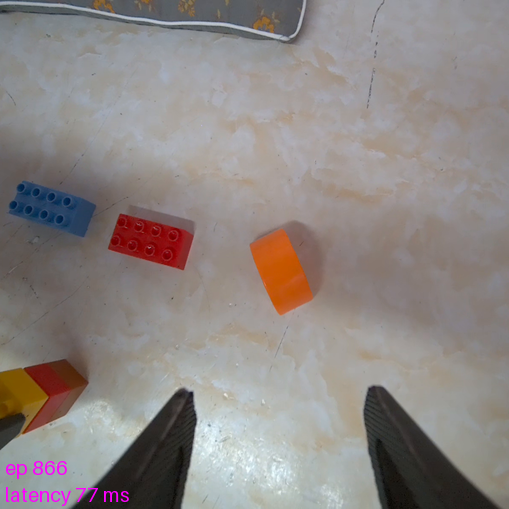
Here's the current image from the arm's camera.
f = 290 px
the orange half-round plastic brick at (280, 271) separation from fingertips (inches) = 5
